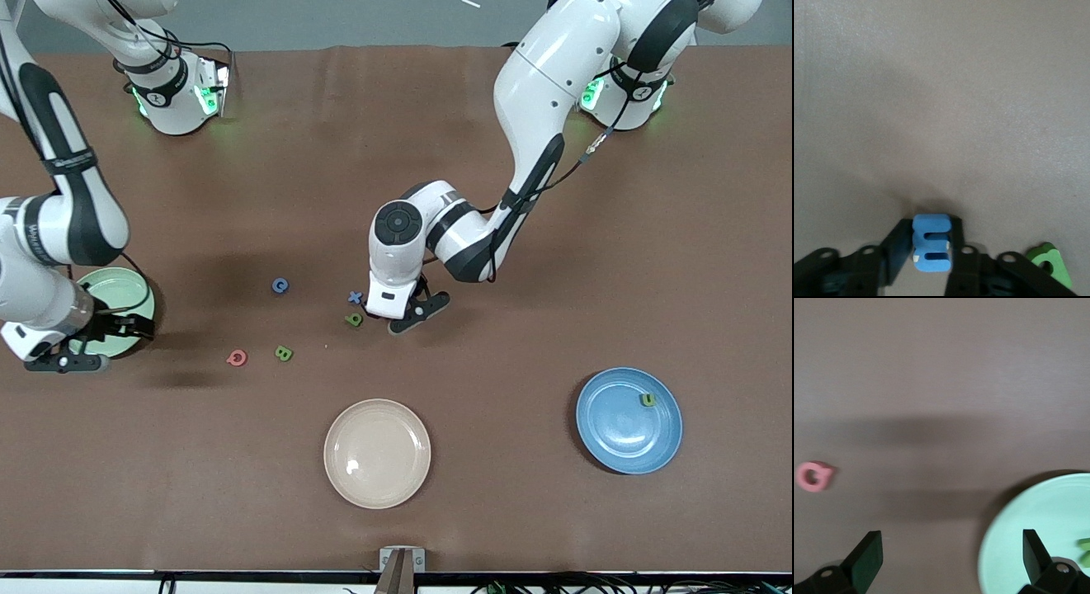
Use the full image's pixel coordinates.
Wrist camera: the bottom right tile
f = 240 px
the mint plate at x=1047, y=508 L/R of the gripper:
right
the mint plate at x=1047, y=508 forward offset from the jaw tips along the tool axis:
8 centimetres
